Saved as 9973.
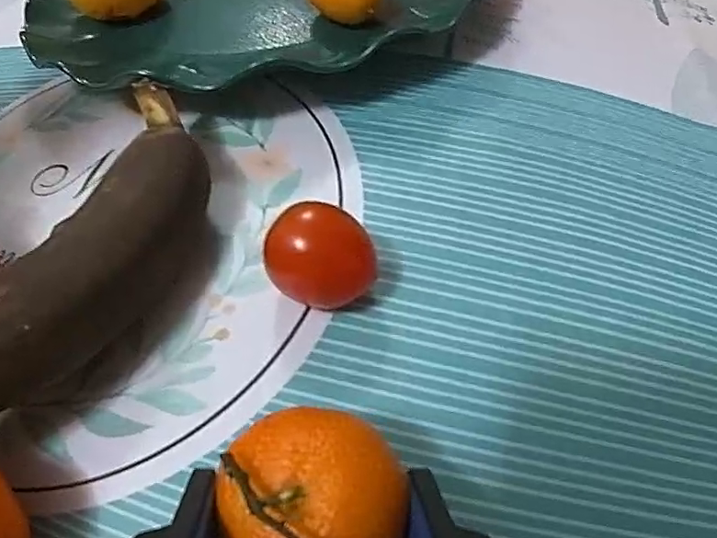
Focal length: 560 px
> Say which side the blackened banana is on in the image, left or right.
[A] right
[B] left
B
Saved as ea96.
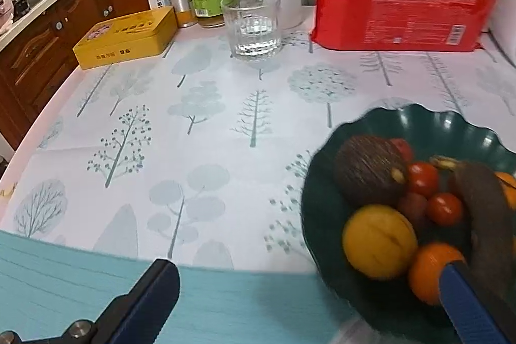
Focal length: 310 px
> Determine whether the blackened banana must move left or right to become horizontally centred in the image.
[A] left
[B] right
A
